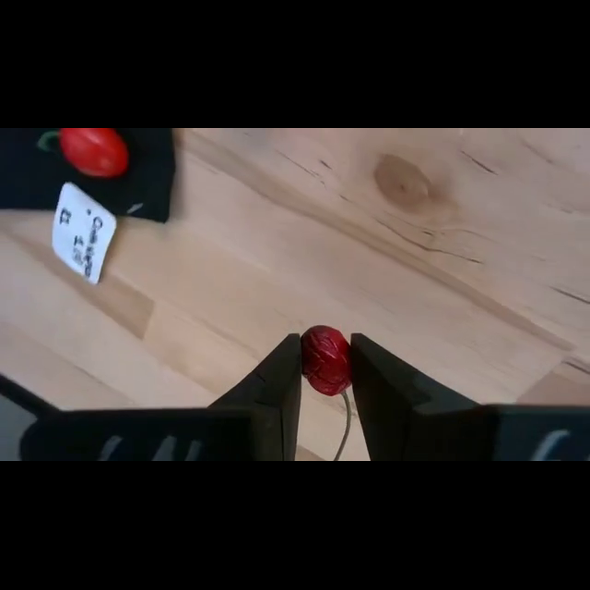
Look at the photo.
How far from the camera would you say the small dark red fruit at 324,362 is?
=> 3.7 inches.
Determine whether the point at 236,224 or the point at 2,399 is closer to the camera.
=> The point at 236,224.
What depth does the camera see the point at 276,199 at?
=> 5.5 inches.
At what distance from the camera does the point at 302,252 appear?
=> 5.7 inches.
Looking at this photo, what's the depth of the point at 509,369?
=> 5.6 inches.
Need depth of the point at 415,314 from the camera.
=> 5.7 inches.
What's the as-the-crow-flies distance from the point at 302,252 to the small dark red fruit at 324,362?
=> 2.7 inches.
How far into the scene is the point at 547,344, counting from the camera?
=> 5.3 inches.
